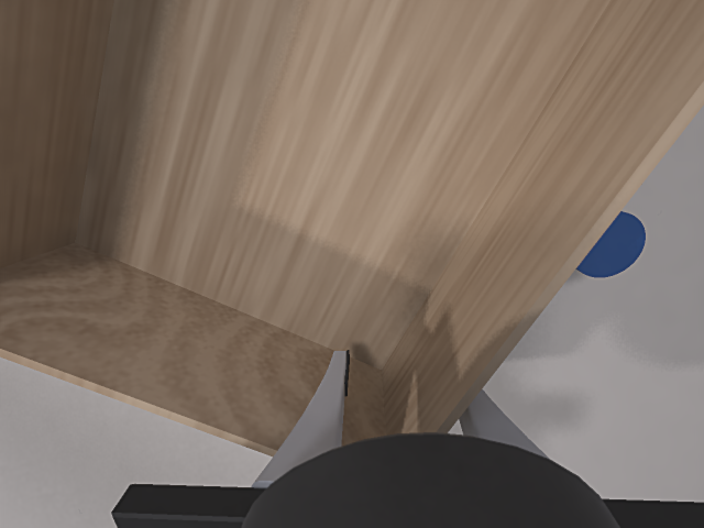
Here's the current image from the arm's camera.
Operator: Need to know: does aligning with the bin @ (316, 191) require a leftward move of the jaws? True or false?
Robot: true
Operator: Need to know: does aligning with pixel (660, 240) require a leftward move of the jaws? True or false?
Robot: false
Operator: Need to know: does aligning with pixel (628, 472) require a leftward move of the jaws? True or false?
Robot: false
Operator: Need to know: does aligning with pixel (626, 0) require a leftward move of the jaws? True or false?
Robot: false
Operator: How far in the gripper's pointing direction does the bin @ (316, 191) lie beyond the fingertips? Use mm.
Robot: It's 20 millimeters.
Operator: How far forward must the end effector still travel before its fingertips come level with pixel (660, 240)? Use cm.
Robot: Approx. 2.3 centimeters.
